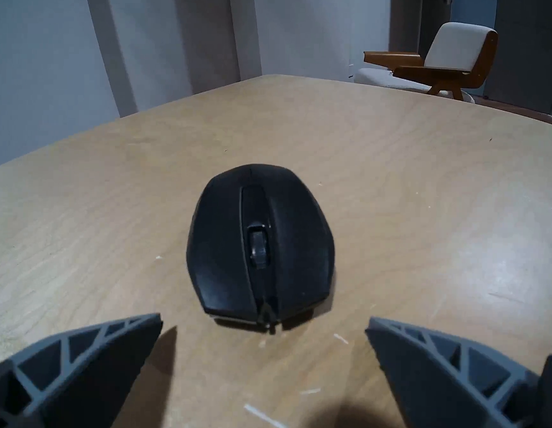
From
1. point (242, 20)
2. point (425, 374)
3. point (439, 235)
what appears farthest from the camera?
point (242, 20)

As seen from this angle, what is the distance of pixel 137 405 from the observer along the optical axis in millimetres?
98

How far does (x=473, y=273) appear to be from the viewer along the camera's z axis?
139 mm

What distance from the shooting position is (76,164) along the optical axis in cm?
28.5

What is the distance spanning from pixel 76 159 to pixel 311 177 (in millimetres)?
241

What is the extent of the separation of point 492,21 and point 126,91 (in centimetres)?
419.2

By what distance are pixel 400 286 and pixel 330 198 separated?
0.260 feet

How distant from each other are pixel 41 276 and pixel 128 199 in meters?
0.08

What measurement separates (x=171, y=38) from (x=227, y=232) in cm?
160.4

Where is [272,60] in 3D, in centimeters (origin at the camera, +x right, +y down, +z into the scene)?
(-1.7, -82.1, 164.7)

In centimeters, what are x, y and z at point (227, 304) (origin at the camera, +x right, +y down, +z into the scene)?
(-1.7, 3.2, 10.9)

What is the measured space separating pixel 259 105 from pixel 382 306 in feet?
1.07

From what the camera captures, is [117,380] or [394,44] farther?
[394,44]

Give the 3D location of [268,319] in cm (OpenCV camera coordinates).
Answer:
(-0.3, 3.8, 11.0)

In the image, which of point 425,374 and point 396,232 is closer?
point 425,374

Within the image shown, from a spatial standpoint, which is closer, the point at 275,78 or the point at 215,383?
the point at 215,383

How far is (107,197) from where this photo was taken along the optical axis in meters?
0.22

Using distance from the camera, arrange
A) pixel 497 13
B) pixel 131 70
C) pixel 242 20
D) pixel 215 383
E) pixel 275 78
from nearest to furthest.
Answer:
pixel 215 383, pixel 275 78, pixel 131 70, pixel 242 20, pixel 497 13

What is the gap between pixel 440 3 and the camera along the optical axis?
9.560 ft

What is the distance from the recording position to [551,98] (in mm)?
2803

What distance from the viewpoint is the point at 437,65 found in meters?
2.23

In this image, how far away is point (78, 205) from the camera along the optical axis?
21.8 centimetres

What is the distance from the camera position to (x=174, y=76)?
4.879 ft
